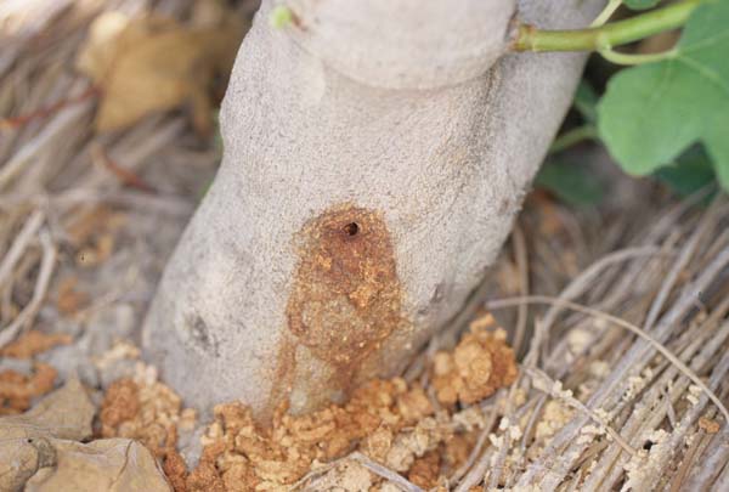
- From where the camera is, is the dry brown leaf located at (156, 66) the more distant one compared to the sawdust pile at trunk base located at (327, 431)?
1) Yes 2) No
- 1)
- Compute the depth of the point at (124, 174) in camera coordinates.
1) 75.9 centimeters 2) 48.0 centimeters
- 2)
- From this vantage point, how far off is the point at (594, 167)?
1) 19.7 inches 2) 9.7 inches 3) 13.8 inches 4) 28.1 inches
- 1)
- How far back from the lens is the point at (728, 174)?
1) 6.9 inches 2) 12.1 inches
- 2)
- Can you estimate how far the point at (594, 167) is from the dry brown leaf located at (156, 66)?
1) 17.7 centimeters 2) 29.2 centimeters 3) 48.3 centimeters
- 1)
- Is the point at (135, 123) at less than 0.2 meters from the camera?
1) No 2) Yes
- 1)
